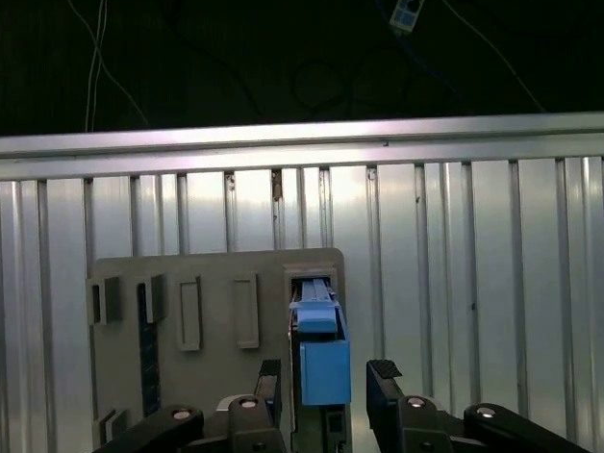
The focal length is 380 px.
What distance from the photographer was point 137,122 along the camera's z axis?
117.3 centimetres

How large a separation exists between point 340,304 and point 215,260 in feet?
0.36

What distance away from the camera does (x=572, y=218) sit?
32.1cm

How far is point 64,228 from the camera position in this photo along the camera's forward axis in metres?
0.32

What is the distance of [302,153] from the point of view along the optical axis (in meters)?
0.32

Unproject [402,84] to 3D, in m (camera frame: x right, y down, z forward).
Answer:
(0.305, -0.432, 1.159)

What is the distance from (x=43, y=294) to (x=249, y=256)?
18.1 cm

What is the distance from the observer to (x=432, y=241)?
321 mm

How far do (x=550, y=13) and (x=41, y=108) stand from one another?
62.92 inches

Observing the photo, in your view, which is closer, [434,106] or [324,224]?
[324,224]

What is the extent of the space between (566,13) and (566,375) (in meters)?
1.29

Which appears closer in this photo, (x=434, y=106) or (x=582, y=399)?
(x=582, y=399)

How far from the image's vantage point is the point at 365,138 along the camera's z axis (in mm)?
323

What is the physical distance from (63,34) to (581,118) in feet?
4.58

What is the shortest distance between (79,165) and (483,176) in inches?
13.49

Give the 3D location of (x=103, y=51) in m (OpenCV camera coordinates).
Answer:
(-0.616, -0.543, 1.176)

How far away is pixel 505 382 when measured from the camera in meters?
0.32

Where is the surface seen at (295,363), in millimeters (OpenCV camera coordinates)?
(-3, 59, 163)

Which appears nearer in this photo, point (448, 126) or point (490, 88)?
point (448, 126)

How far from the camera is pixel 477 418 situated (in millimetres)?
102

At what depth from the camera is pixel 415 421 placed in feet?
0.32
